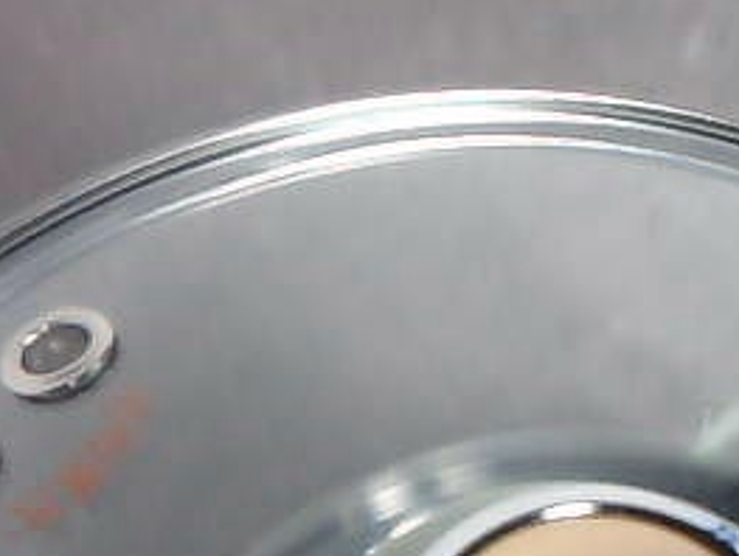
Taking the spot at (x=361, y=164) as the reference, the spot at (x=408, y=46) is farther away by 16.7 inches.
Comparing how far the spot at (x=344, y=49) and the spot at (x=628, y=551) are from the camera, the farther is the spot at (x=344, y=49).
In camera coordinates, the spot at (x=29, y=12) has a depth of 26.2 inches.
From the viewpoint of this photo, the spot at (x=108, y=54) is 25.3 inches away.
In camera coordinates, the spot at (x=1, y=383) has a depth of 8.3 inches.
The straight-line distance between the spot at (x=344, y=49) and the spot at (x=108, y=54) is 4.3 inches.
